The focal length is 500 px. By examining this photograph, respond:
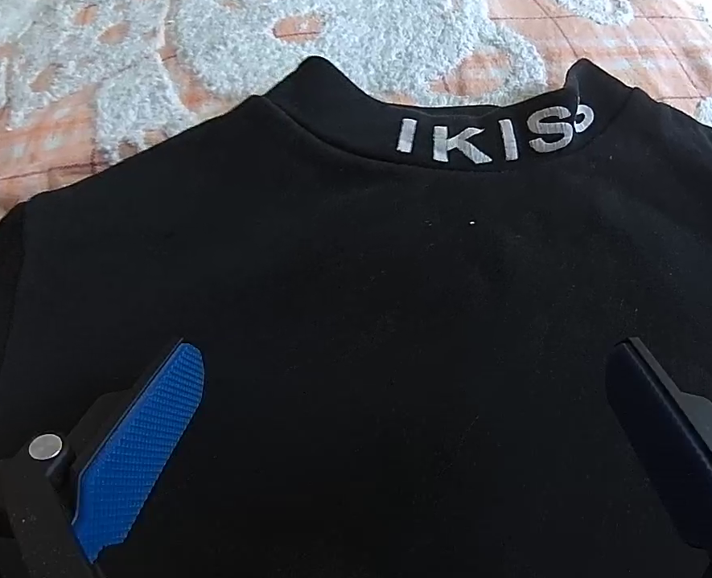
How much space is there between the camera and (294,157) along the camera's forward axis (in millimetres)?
172

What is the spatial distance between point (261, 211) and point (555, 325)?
10.6 cm

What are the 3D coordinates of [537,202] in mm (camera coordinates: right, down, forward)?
(68, -31, 175)

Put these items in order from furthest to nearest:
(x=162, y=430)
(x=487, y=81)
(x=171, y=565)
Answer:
(x=487, y=81) > (x=171, y=565) > (x=162, y=430)

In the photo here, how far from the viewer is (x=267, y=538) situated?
0.416ft

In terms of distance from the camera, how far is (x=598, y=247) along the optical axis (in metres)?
0.168

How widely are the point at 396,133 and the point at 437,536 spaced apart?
0.465 ft

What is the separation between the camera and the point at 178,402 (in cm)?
10.7

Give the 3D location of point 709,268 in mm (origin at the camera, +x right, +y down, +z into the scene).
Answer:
(142, -3, 165)

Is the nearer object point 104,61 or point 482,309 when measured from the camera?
point 482,309

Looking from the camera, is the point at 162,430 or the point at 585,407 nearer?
the point at 162,430

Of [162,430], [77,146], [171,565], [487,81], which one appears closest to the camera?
[162,430]

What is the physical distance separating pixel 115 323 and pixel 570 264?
0.156m

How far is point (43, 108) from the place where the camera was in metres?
0.207

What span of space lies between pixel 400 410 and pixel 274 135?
0.104m

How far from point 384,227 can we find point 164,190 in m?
0.080

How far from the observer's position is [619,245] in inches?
6.62

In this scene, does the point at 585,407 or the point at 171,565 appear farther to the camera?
the point at 585,407

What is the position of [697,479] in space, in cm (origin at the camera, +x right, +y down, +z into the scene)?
(5.7, 3.6, 6.7)

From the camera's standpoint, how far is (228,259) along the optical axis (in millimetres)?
159

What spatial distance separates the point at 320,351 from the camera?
150 mm

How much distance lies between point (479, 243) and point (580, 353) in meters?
0.051

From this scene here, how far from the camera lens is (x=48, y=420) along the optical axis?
0.134 metres
